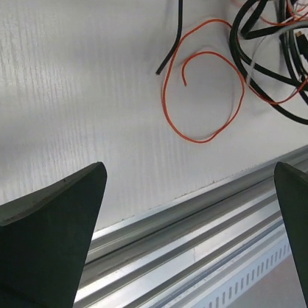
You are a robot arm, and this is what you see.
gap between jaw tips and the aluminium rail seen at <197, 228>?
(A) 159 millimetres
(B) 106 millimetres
(A)
